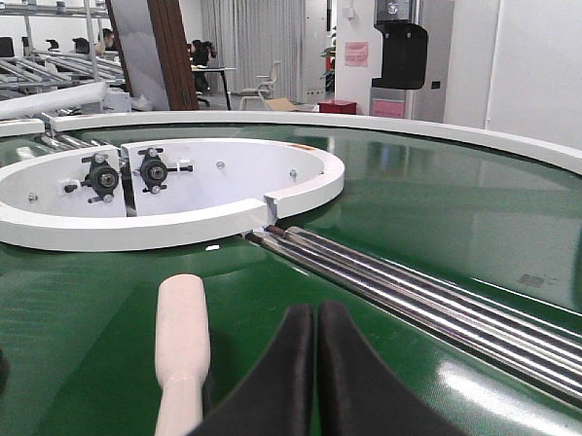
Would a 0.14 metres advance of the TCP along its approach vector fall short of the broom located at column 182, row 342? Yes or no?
yes
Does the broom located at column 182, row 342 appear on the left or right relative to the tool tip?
left
